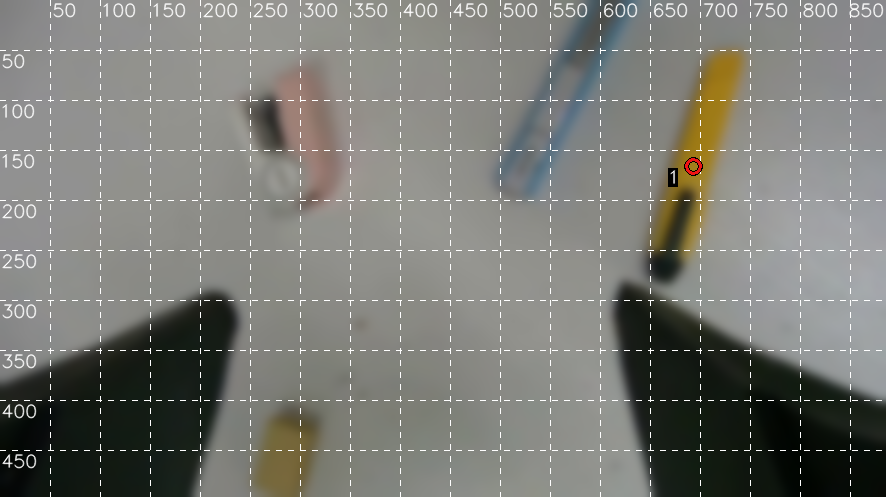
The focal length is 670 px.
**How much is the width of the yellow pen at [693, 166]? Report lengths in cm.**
1.6 cm

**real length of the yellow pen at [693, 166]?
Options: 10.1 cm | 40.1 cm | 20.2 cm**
10.1 cm

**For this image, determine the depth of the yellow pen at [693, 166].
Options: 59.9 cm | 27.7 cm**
27.7 cm

